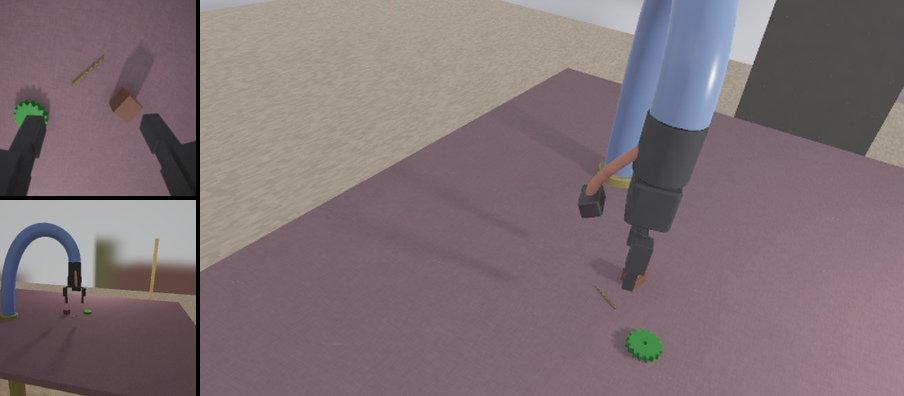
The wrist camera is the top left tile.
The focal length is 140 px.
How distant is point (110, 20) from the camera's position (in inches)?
5.63

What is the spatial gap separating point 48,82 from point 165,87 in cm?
16.1

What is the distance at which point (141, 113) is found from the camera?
20.1 centimetres

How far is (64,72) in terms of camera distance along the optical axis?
162 mm

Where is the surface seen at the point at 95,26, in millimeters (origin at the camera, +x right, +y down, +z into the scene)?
(-1, -79, 144)

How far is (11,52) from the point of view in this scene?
0.141m

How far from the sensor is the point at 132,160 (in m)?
0.247

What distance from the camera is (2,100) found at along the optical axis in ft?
0.541

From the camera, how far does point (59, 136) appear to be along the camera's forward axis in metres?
0.201

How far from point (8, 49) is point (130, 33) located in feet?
0.481

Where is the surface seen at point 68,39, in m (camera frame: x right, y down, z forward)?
(-0.032, -0.065, 0.146)

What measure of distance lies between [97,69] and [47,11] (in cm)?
8.9

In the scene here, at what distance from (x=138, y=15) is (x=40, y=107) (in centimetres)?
16.9

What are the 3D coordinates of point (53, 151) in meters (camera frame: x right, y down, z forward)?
(-0.070, 0.088, 0.213)

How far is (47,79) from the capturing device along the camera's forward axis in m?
0.162

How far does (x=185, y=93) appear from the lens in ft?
0.655
